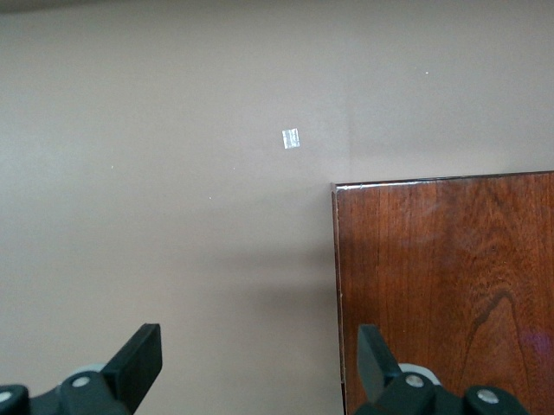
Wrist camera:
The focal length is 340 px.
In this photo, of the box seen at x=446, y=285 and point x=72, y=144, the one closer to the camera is the box seen at x=446, y=285.
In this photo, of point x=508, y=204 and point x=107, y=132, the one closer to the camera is point x=508, y=204.
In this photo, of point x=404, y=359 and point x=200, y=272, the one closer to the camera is point x=404, y=359.
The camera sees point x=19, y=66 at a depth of 57.7 centimetres.
